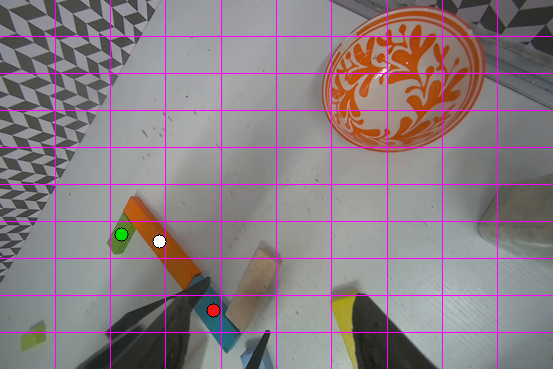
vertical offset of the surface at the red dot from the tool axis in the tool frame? 16.2 centimetres down.
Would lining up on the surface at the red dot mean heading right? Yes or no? No.
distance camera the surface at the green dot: About 35.1 centimetres.
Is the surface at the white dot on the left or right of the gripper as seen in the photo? Left.
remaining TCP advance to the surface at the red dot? About 10.8 centimetres.
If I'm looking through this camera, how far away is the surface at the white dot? About 31.4 centimetres.
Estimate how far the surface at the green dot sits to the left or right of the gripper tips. 22.3 centimetres to the left.
